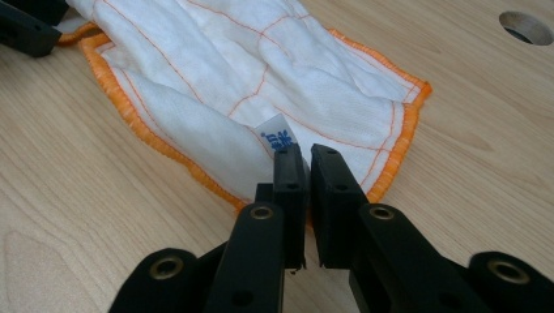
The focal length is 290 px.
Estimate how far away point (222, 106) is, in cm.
16.4
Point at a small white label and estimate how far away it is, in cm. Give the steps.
Location: (273, 132)
Endpoints: (263, 142), (289, 127)
Span in the image = √((289 − 263)² + (142 − 127)²) = 30 px
True span ≈ 1.3 cm
Distance from the camera = focal length × true span ÷ span in the image = 290 × 1.3 ÷ 30 = 12.6 cm
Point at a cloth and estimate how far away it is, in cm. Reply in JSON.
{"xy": [208, 65], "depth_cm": 17.2}
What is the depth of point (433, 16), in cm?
25.5
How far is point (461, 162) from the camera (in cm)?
17.6
